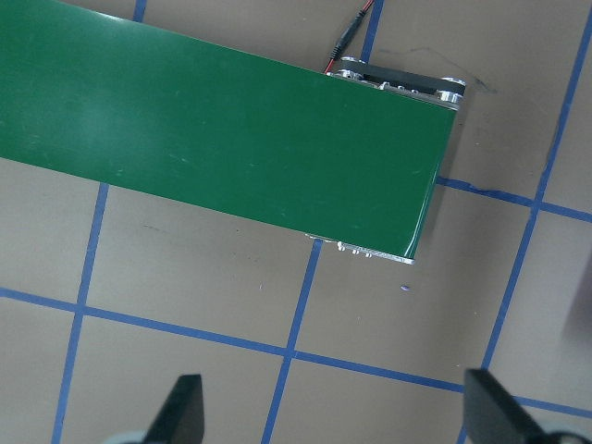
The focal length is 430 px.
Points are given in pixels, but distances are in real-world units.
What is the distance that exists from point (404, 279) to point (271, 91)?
0.26 metres

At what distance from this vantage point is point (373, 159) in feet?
1.34

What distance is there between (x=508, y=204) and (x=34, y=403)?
1.963 ft

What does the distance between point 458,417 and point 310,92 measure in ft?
1.41

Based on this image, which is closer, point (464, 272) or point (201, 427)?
point (201, 427)

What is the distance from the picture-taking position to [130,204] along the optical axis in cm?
47.1

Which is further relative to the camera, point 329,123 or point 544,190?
point 544,190

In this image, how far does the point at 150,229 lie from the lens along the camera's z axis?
47.6 cm

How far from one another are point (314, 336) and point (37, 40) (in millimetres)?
409

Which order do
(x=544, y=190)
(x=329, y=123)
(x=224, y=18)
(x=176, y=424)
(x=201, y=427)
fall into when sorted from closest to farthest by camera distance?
(x=176, y=424), (x=201, y=427), (x=329, y=123), (x=224, y=18), (x=544, y=190)

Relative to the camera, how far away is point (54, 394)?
0.50 metres

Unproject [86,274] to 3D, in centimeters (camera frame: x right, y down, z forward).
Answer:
(-23.9, 5.9, 47.9)

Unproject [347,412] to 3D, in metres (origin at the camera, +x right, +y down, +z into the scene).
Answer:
(0.058, 0.232, 0.519)

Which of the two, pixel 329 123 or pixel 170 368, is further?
pixel 170 368

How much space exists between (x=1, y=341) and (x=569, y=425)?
0.70m

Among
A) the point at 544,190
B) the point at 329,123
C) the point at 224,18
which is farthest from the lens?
the point at 544,190

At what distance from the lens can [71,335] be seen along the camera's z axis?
48.8cm

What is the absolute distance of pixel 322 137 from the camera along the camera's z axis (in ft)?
1.32

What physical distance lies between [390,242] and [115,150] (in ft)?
0.90

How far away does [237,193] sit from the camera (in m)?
0.40

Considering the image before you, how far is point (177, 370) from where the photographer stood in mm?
501

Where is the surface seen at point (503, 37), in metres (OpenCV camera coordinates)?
(0.224, -0.202, 0.468)

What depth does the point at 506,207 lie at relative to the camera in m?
0.49
